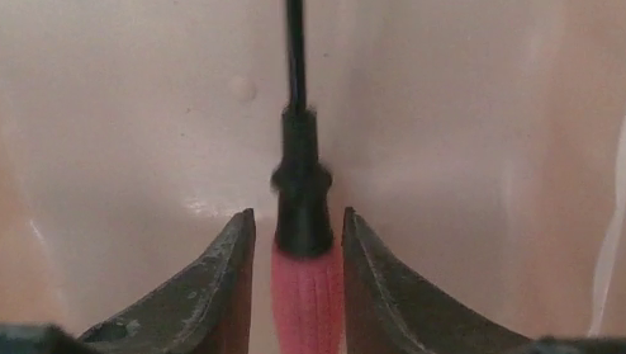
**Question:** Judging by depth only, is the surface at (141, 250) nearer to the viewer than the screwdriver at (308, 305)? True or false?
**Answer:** False.

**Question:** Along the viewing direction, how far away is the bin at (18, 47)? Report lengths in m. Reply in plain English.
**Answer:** Looking through the camera, the bin at (18, 47) is about 0.149 meters away.

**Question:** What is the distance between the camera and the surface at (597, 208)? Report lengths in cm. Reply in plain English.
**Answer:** The estimated depth of the surface at (597, 208) from the camera is 15.6 centimeters.

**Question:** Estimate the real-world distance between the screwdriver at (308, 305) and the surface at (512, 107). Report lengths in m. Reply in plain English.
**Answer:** Between the screwdriver at (308, 305) and the surface at (512, 107), the distance is 0.074 meters.

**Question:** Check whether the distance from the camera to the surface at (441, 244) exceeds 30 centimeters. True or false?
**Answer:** False.

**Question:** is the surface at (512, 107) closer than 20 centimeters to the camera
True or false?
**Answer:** True.

